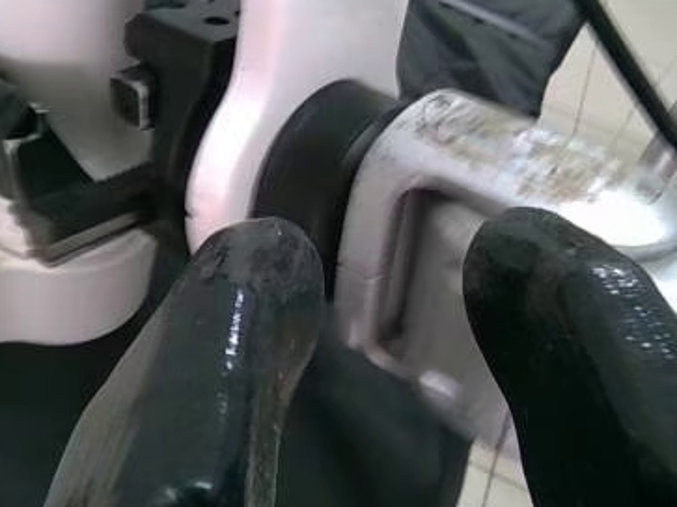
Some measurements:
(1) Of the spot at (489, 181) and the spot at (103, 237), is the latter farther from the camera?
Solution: yes
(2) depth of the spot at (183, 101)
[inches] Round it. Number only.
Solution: 7
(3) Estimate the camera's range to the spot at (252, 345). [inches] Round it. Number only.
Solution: 3
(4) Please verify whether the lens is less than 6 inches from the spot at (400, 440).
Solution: no
